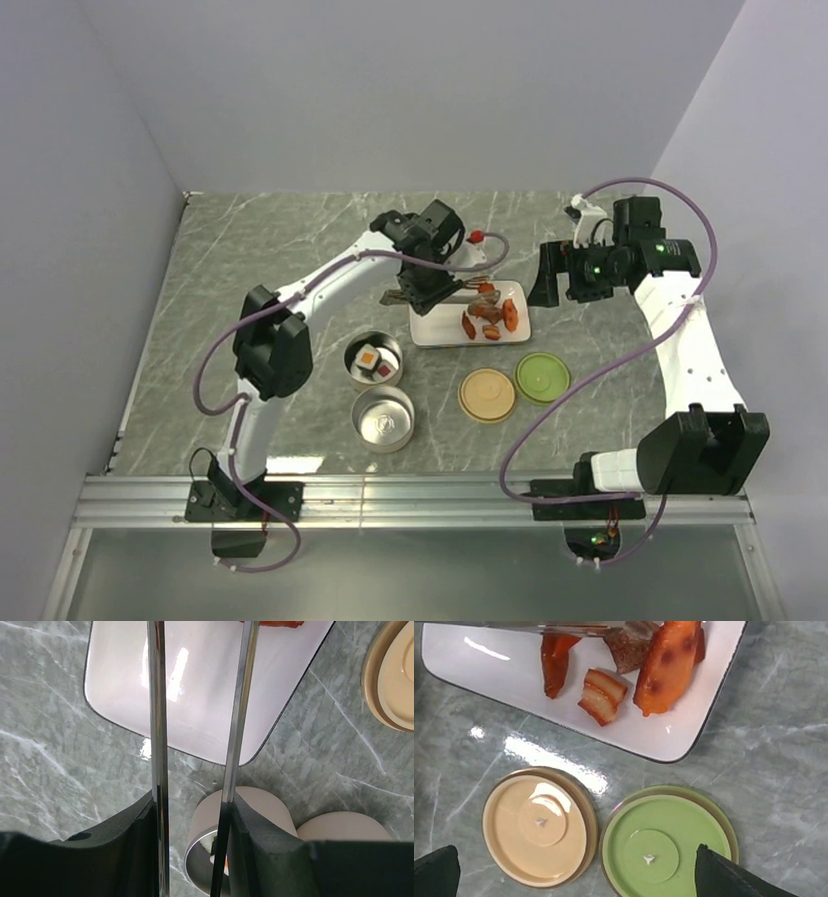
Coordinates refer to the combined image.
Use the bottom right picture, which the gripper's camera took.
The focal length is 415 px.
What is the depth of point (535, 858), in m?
0.388
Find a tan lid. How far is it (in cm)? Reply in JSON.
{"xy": [539, 826], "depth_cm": 37.4}
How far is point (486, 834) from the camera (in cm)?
39.2
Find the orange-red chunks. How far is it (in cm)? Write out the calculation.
Position in the image: (670, 661)
Endpoints: (646, 654), (693, 672)
Size in the image = √((693 − 646)² + (672 − 654)²) = 50 px
Real size ≈ 3.5 cm
Distance from the camera = focal length × real size ÷ size in the image = 415 × 3.5 ÷ 50 = 29.1 cm
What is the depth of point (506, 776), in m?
0.378
